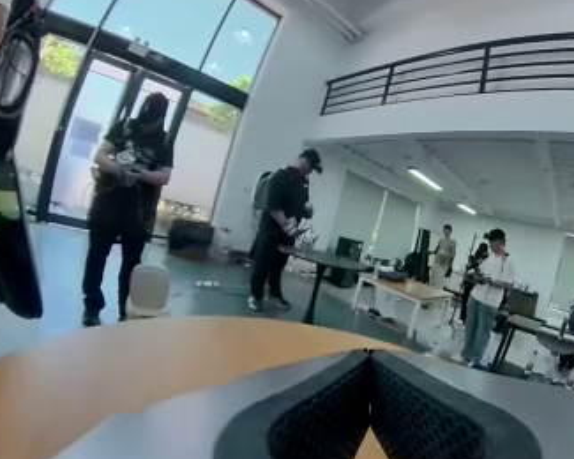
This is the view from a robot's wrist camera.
* **depth to the spot at pixel (453, 115):** 221cm
* **depth at the railed balcony at (548, 66):** 147cm
* **the spot at pixel (557, 115) depth (from camera):** 135cm
* **the spot at pixel (454, 52) depth:** 231cm
* **distance from the railed balcony at (548, 66) to the spot at pixel (557, 115):** 69cm
* **the spot at pixel (334, 53) camera distance:** 418cm
